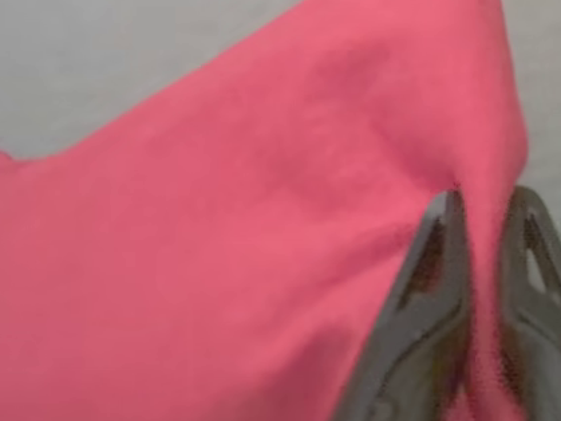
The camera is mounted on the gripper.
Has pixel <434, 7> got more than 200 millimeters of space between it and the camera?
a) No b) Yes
a

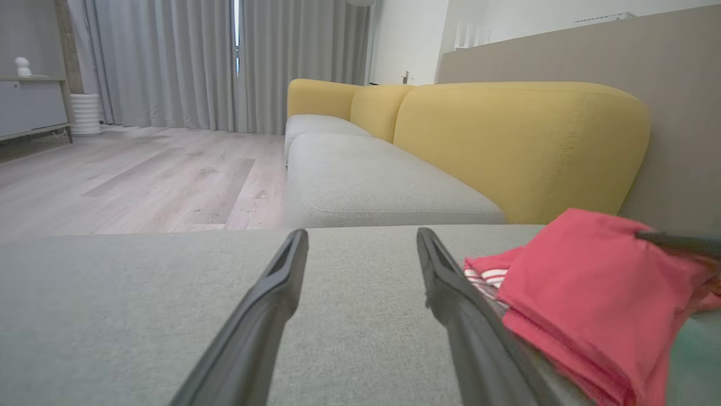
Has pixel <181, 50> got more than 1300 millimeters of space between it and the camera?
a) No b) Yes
b

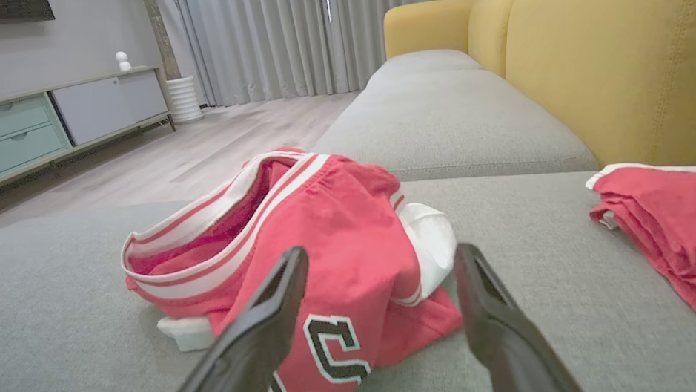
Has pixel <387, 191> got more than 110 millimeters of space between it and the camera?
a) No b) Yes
b

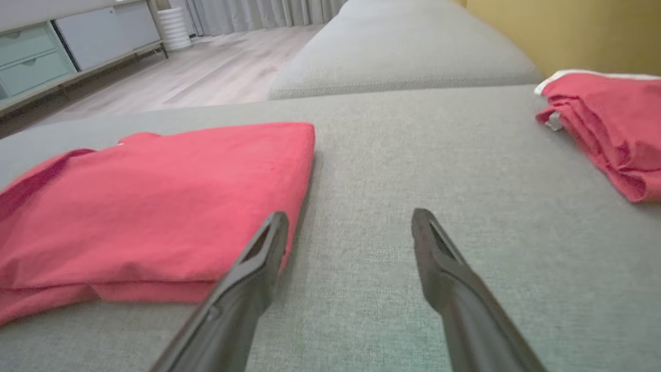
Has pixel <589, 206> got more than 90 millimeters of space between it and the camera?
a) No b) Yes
b

